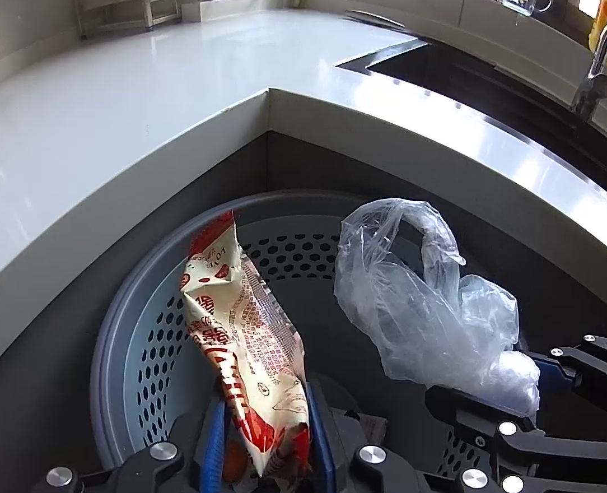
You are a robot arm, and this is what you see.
Find a white counter. Give the pixel, then the depth in m.
x=41, y=150, 0.170 m
Locate a perforated bin and estimate the distance from the camera (m).
x=131, y=352, 0.176 m
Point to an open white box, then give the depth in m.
I can't tell, because I don't see any open white box.
